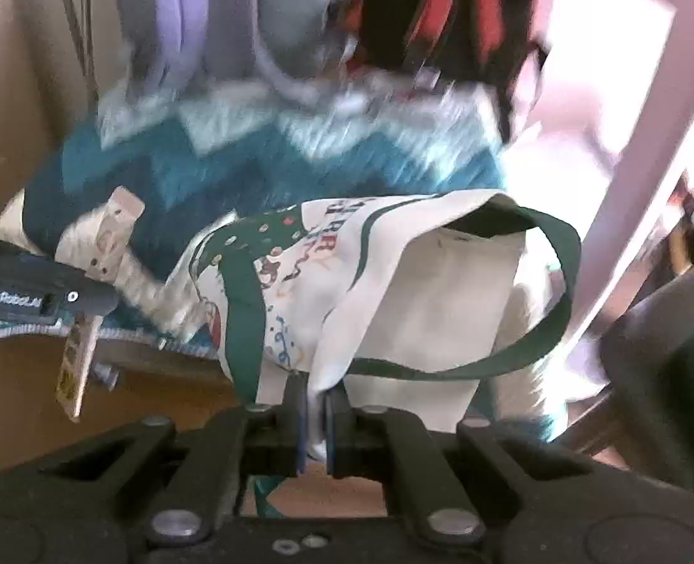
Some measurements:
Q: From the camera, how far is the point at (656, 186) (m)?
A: 0.337 m.
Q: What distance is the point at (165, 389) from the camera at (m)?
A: 0.761 m.
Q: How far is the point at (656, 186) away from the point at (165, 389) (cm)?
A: 76.9 cm.
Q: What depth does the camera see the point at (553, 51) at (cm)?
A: 69.4 cm.
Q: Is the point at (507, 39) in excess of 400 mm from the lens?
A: Yes.
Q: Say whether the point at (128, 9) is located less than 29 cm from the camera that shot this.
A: No.
